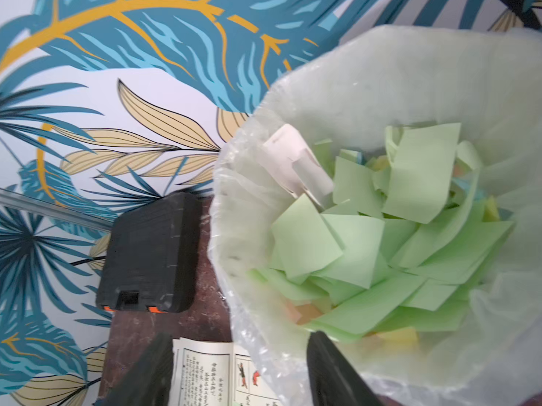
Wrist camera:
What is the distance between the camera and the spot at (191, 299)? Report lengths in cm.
57.7 cm
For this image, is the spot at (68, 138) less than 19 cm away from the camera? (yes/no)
No
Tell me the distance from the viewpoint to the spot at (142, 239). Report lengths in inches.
25.5 in
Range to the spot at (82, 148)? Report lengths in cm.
49.1 cm
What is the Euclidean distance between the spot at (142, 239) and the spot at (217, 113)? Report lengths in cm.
41.4 cm
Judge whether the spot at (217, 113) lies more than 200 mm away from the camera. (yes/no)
Yes
